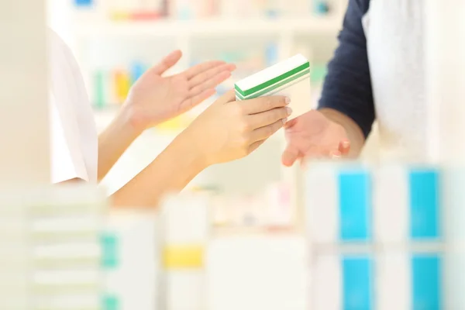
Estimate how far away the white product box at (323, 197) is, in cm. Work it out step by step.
Edge pixels: (320, 162), (321, 243)
Physical size ≈ 8.9 cm
Size in the image = sqrt((321 - 320)^2 + (243 - 162)^2) = 81 px
Focal length ≈ 1120 px
Distance from the camera = focal length * physical size / size in the image = 1120 * 8.9 / 81 = 123.1 cm
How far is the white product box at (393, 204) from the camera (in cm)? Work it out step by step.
Edge pixels: (390, 164), (390, 243)
Physical size ≈ 8.6 cm
Size in the image = 243 - 164 = 79 px
Distance from the camera = focal length * physical size / size in the image = 1120 * 8.6 / 79 = 121.9 cm
